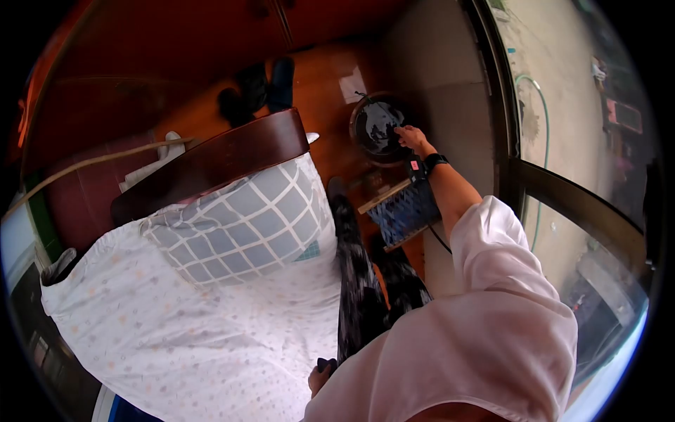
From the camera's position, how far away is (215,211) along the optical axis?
1.548ft

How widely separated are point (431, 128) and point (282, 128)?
510 millimetres

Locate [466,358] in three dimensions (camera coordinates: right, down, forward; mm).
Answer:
(135, 145, 147)

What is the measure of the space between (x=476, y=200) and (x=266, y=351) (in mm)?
1060

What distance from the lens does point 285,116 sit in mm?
399

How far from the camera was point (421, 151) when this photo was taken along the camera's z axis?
0.443 meters

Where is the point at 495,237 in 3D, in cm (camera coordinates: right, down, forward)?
(21.4, 3.2, 22.1)

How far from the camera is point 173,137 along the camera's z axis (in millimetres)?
816

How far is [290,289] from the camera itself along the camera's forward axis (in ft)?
2.516

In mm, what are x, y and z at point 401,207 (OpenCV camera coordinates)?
(267, -24, 797)

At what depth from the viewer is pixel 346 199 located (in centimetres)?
102.1

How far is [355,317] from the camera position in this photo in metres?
0.515

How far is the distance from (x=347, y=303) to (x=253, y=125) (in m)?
0.491

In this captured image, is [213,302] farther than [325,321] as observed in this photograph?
No

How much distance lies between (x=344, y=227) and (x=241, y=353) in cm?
72.1

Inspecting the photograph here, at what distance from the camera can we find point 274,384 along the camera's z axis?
877 mm

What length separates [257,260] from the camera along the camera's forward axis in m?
0.566

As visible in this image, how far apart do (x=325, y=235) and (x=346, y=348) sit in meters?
0.381

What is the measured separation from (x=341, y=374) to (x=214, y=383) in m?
0.685
